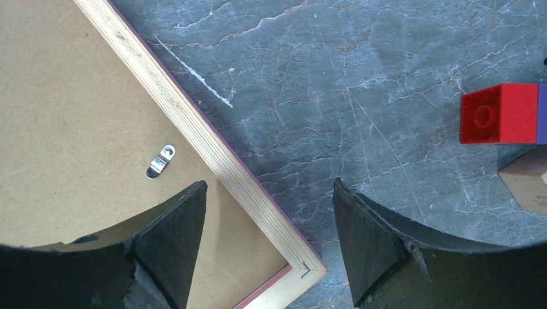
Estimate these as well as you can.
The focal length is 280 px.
Input: How far do the fingertips need to slide left or right to match up with the red brick at (500, 112) (inches)? Use signs: + is left.
Output: -4.8
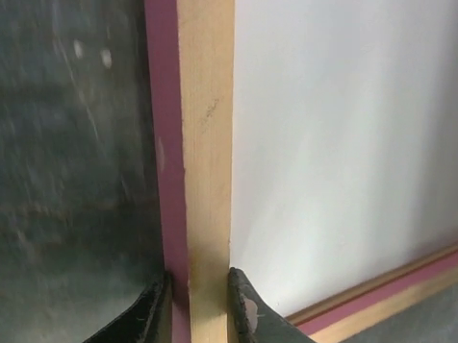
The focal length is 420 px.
Input: How far do the fingertips need to slide left or right to match up with the white sheet at (386, 131) (inches)? Count left as positive.
Output: -3.2
